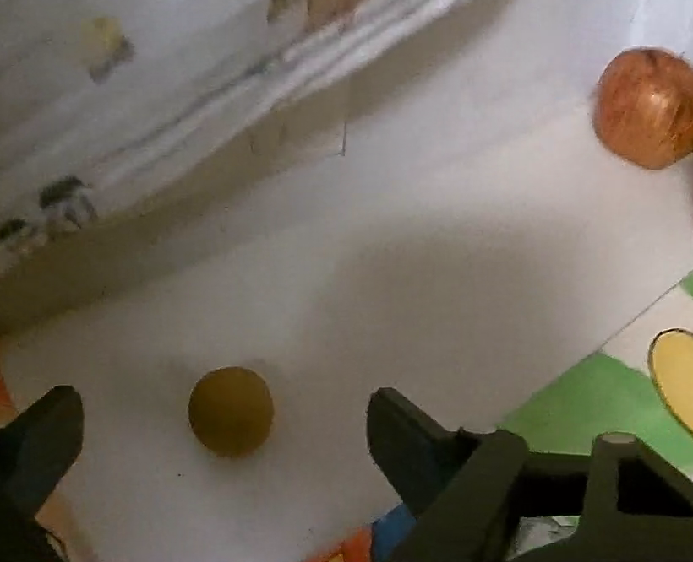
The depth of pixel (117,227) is 221 millimeters.
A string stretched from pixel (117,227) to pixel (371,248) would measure 101 millimeters.
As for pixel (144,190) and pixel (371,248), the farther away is pixel (371,248).
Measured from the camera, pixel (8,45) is 140 millimeters away.
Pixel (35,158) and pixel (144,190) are 34 millimeters apart.
